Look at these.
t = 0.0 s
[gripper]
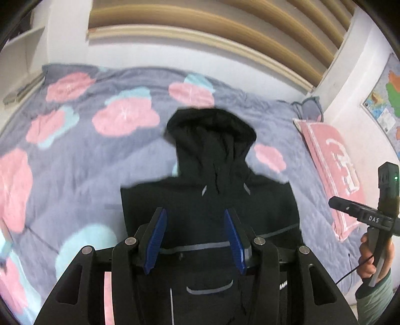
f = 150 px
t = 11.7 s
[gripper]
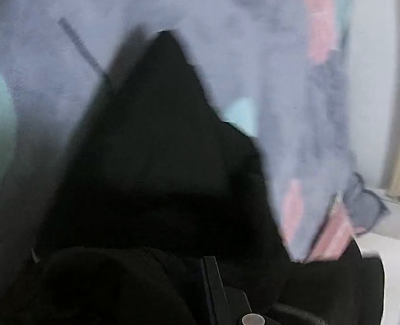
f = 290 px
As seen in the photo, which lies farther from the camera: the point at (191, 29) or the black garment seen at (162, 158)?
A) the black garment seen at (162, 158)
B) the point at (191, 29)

B

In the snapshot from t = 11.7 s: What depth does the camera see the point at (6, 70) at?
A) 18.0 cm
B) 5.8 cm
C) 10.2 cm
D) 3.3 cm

C

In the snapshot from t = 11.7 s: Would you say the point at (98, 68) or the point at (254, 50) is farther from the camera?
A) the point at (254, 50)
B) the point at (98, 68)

A

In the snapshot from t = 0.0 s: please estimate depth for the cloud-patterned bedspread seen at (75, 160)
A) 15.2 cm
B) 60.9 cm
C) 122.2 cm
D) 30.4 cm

D

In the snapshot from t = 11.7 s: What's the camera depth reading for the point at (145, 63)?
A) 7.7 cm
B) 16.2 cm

B

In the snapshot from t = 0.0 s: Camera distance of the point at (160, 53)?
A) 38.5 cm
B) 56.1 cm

B

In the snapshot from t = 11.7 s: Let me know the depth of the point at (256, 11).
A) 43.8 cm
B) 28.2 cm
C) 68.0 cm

B

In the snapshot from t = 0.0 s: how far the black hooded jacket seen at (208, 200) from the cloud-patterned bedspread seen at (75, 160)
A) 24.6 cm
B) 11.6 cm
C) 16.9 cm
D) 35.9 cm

D

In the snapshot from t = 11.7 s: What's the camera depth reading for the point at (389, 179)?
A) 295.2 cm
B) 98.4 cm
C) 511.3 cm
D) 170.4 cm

B

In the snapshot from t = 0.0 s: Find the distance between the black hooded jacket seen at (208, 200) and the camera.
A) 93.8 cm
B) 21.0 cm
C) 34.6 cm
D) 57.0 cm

C

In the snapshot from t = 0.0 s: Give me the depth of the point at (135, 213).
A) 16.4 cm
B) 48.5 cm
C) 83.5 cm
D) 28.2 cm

D

